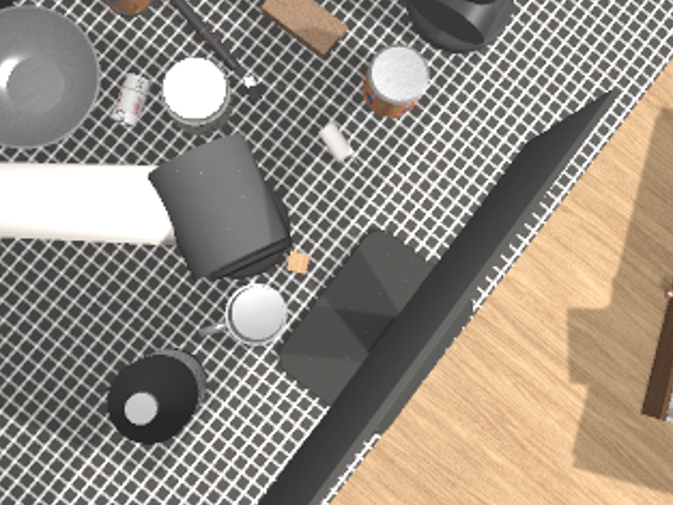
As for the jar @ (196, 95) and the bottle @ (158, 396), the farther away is the jar.
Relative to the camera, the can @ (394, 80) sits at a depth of 132 centimetres.
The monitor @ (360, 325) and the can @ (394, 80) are 31 centimetres apart.
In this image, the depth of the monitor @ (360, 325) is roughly 141 centimetres.
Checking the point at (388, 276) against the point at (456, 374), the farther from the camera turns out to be the point at (456, 374).
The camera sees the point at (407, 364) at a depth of 94 centimetres.
